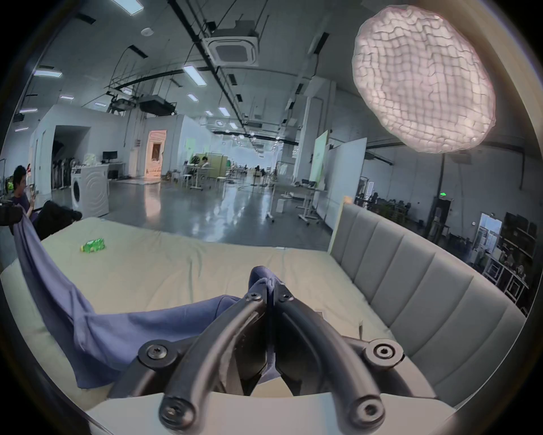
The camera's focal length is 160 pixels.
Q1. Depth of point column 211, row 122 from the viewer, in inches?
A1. I'd estimate 253.3 in.

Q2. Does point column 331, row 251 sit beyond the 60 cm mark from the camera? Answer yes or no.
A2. yes

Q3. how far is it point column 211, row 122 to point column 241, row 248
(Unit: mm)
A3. roughly 7731 mm

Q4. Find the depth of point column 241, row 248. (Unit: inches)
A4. 36.0 in from the camera.

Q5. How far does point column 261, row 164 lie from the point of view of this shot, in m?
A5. Roughly 6.993 m from the viewpoint.

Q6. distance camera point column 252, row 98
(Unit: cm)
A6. It's about 604.1 cm away.

